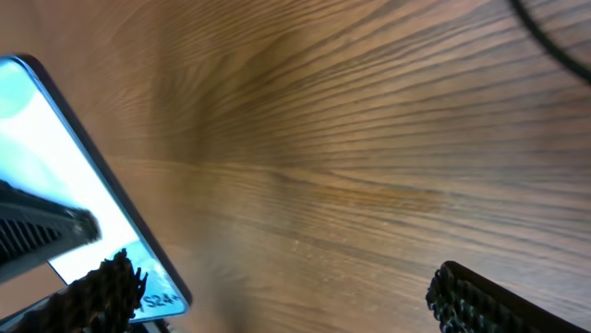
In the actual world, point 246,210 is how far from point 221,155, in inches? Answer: 2.9 inches.
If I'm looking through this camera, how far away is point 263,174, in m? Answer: 0.323 meters.
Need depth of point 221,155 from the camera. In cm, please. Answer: 36.4 centimeters.
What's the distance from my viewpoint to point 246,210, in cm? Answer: 36.3 centimeters.
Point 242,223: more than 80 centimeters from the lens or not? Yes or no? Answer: No.
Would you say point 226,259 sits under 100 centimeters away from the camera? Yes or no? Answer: Yes.
